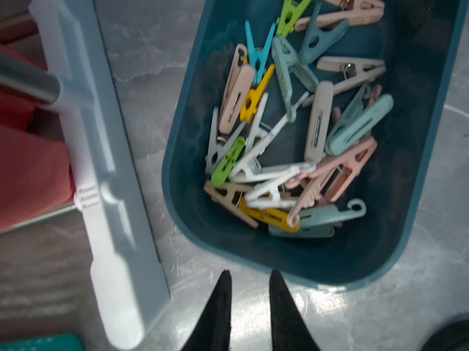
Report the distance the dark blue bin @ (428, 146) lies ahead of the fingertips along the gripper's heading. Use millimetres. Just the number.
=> 57
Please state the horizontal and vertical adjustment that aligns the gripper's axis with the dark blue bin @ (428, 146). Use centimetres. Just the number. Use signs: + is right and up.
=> (+11.1, +4.2)
